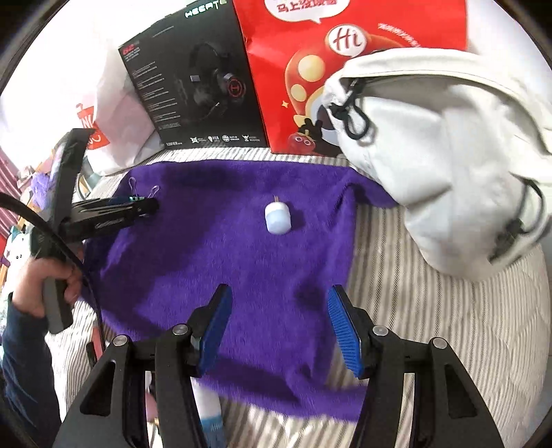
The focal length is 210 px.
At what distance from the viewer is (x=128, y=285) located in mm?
200

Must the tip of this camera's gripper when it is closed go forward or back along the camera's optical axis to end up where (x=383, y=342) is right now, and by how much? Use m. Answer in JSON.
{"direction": "back", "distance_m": 0.062}

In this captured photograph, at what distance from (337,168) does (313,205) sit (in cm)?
4.5

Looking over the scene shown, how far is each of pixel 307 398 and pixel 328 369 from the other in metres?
0.023

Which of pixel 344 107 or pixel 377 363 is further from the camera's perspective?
pixel 344 107

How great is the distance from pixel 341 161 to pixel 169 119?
10.90 inches

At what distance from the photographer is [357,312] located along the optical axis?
0.088m

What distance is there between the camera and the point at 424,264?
0.169 meters

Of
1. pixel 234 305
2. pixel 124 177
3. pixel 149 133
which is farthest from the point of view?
pixel 149 133

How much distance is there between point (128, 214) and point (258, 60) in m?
0.209

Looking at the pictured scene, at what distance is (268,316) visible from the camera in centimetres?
16.4

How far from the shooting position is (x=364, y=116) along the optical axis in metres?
0.120

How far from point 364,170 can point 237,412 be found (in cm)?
21.9

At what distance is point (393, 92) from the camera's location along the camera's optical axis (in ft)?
0.337

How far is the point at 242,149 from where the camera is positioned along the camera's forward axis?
299 mm

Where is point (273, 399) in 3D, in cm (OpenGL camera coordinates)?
(-0.5, -10.3, -10.3)

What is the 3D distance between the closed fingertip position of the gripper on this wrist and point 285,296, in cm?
4.5

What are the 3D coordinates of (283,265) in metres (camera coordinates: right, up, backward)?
(0.003, -0.027, -0.187)

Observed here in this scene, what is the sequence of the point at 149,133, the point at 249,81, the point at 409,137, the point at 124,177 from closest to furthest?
1. the point at 409,137
2. the point at 249,81
3. the point at 124,177
4. the point at 149,133

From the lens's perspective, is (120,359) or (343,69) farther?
(343,69)

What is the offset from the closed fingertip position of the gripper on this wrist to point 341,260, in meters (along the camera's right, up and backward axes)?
(0.044, 0.018, -0.023)

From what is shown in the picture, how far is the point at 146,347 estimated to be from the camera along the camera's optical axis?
0.212 ft

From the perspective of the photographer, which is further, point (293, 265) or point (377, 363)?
point (293, 265)

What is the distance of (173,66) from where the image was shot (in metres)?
0.190

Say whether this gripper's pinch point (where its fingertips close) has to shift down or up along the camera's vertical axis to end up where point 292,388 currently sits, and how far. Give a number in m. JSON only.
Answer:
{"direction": "down", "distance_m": 0.064}

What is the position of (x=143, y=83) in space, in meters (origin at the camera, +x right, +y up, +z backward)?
(-0.212, 0.234, -0.214)

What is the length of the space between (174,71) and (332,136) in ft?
0.764
